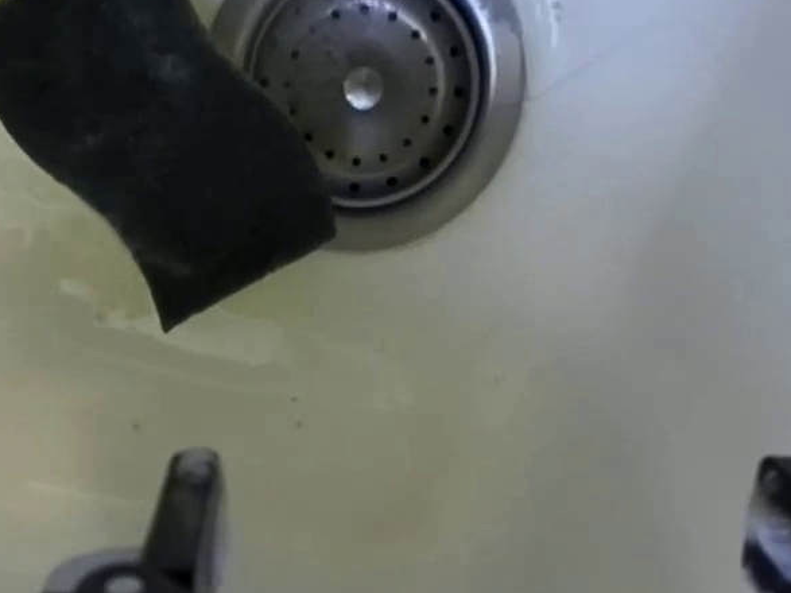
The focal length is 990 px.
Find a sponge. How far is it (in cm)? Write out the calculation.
Pixel: (121, 100)
Edges: (62, 182), (239, 72)
Apparent size = √((239 - 62)² + (182 - 72)²) = 208 px
Real size ≈ 6.5 cm
Distance = focal length × real size / apparent size = 990 × 6.5 / 208 = 30.9 cm
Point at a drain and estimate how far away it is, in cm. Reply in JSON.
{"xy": [349, 28], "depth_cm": 34.3}
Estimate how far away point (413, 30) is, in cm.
34.3
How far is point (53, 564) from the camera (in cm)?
38.5
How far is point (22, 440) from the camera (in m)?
0.371
